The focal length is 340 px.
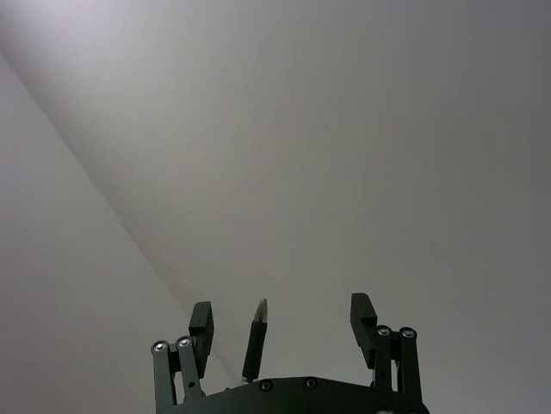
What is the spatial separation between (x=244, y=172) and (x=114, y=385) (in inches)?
25.63

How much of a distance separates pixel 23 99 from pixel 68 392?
700 millimetres

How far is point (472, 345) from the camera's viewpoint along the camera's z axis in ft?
1.171

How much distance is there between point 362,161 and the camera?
0.325 m

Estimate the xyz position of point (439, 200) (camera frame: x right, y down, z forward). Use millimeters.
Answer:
(146, -6, 296)

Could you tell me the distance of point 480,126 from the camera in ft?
0.806

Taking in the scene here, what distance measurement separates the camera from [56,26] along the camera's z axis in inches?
23.00

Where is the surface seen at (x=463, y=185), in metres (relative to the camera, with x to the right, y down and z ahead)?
(0.156, -0.018, 0.276)

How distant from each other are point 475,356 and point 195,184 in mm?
439

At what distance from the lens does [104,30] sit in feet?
1.586

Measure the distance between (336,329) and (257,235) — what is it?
0.183 metres

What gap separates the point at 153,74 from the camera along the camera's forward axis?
464mm

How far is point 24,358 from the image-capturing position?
697 mm

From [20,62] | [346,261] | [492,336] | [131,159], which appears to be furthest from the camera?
[20,62]

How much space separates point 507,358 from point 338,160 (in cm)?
26.1

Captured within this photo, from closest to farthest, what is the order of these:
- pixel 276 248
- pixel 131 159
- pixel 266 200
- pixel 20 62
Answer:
pixel 266 200, pixel 276 248, pixel 131 159, pixel 20 62

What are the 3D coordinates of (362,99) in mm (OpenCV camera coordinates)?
(77, -93, 292)

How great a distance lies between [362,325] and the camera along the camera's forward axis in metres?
0.152

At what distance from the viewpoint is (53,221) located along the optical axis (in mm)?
804

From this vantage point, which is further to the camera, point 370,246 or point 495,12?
point 370,246

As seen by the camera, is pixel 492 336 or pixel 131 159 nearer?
pixel 492 336

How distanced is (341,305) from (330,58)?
31.9 centimetres

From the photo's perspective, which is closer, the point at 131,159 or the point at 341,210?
the point at 341,210
